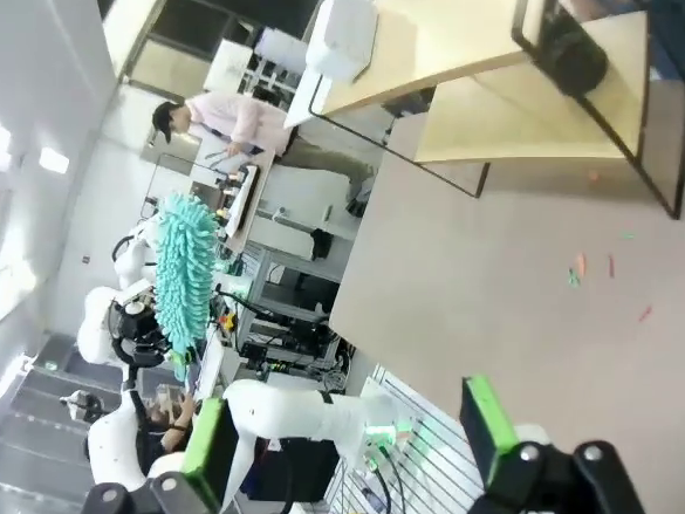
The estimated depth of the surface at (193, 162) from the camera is 5.58 metres.
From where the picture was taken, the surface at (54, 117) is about 3.12 metres away.
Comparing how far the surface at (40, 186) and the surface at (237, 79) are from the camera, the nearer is the surface at (40, 186).
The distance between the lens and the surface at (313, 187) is 3.24 metres.
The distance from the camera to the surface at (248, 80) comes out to 4.79 metres.
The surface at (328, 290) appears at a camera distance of 2.68 metres.
